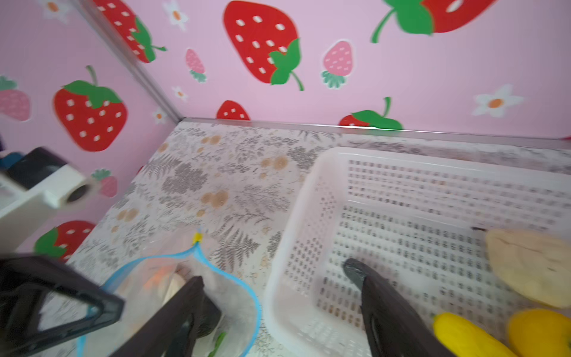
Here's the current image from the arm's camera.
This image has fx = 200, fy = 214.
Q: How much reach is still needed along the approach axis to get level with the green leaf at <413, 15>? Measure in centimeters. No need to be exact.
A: About 32 centimeters
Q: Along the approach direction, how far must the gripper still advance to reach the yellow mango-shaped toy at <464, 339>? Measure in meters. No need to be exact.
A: About 0.05 meters
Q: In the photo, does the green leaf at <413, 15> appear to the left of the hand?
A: No
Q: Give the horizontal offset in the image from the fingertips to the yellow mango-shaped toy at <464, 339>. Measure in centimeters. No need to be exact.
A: Right: 20 centimeters
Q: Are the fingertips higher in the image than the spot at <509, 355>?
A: Yes
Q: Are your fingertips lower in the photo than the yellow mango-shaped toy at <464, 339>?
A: No
